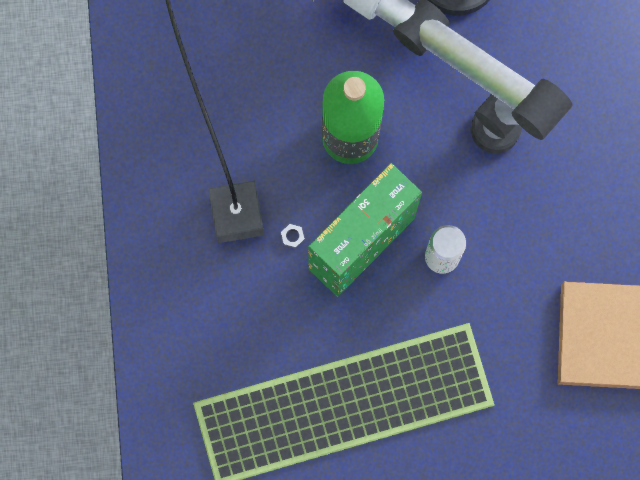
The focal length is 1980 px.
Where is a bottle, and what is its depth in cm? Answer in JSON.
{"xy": [352, 116], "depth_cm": 280.2}
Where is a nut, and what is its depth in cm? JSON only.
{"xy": [298, 231], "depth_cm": 302.1}
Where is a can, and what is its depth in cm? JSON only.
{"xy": [445, 249], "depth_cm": 289.9}
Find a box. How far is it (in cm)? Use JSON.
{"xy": [364, 229], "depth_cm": 281.8}
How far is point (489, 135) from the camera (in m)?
3.023
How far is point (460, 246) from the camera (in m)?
2.899
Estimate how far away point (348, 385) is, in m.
2.982
